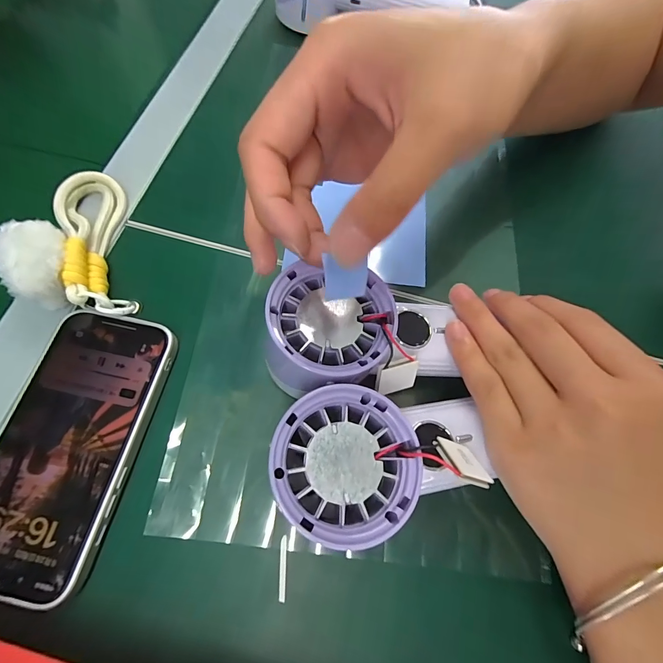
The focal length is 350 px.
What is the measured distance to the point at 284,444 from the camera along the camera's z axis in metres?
0.146

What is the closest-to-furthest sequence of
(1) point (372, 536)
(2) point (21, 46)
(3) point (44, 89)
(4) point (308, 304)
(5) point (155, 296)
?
(1) point (372, 536) < (4) point (308, 304) < (5) point (155, 296) < (2) point (21, 46) < (3) point (44, 89)

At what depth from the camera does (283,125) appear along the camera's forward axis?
12.3cm

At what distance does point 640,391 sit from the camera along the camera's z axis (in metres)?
0.142

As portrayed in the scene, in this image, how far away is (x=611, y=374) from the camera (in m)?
0.151

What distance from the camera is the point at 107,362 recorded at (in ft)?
0.682

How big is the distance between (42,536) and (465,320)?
0.245 meters

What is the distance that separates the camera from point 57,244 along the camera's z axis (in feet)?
0.695

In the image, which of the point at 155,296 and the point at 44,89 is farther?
the point at 44,89

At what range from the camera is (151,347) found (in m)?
0.213

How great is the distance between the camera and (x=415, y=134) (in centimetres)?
11.9

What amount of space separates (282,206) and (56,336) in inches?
7.01

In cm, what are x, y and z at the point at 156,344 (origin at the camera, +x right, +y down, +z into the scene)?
(-10.8, 0.9, 21.4)

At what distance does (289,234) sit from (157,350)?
13.1 centimetres

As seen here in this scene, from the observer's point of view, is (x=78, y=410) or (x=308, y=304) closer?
(x=308, y=304)

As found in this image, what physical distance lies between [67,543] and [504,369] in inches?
9.19

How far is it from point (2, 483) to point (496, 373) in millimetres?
261

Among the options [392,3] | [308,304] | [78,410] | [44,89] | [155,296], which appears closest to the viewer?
[308,304]

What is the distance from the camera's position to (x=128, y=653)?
15.1 centimetres

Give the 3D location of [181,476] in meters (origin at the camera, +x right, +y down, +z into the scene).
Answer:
(-0.085, 0.082, 0.195)

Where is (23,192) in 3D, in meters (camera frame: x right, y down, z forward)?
(-1.901, -0.852, 2.149)

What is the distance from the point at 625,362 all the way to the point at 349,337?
0.388ft
